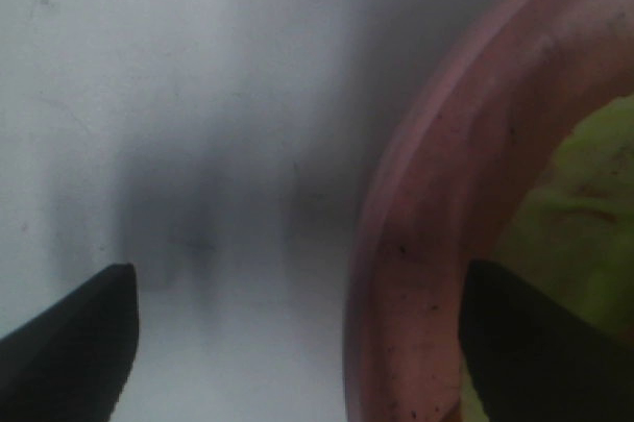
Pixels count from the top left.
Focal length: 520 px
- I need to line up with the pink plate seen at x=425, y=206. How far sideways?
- right by 3 cm
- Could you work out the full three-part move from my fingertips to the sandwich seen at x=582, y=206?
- right by 6 cm, up by 2 cm, forward by 1 cm
